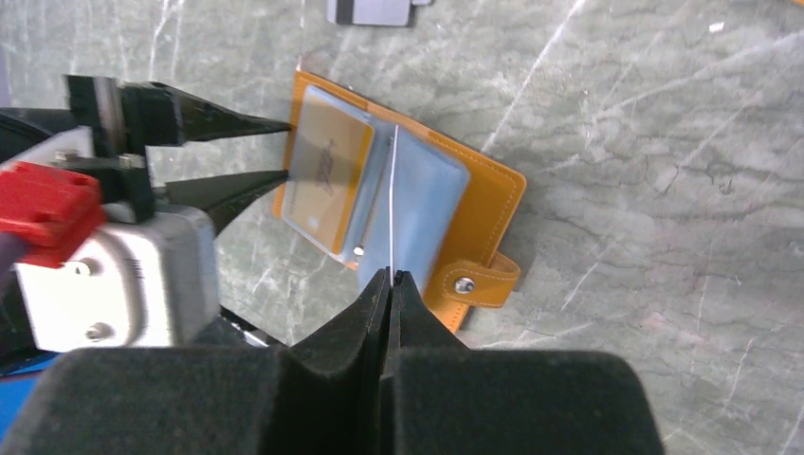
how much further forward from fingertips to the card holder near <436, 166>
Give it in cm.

Approx. 4.1 centimetres.

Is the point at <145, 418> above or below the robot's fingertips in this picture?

In the picture, the point at <145, 418> is below the robot's fingertips.

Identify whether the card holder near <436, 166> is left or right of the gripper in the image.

My answer: right.

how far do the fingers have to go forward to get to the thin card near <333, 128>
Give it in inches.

Roughly 4.5 inches ahead of the tips.

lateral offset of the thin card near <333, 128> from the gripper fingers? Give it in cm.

3.9 centimetres left or so.

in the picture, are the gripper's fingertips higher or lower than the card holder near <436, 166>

In the picture, the gripper's fingertips appear lower than the card holder near <436, 166>.

